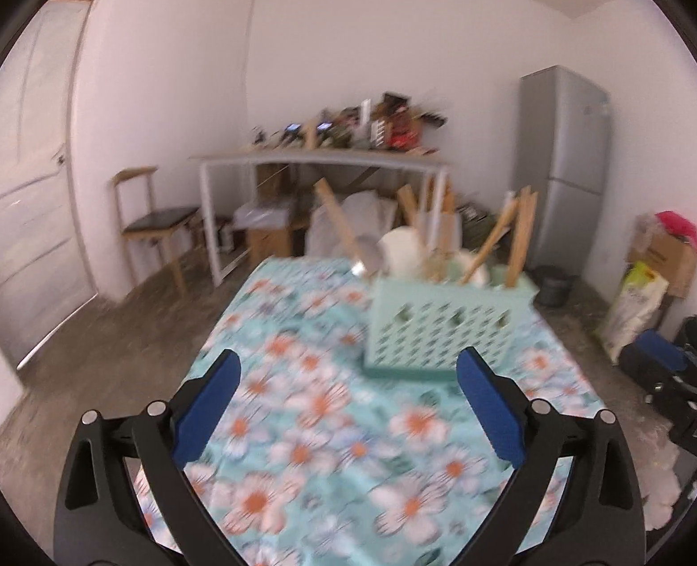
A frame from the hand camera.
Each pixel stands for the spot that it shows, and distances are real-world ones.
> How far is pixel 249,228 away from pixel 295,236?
27.0 cm.
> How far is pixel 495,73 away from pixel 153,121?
267.0 cm.
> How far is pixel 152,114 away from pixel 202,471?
189.7 cm.
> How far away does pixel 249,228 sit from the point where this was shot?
138.7 cm.
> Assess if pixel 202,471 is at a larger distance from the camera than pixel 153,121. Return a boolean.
False
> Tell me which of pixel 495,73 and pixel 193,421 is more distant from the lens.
Pixel 495,73.
